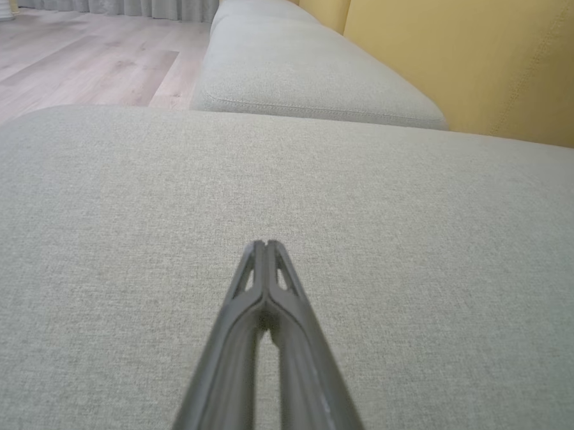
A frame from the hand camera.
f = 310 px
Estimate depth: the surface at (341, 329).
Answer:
195 millimetres
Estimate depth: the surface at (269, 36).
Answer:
968 millimetres
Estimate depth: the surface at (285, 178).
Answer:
305 millimetres
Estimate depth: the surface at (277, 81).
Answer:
653 millimetres
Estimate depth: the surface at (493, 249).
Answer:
269 millimetres
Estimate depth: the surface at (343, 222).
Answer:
265 millimetres
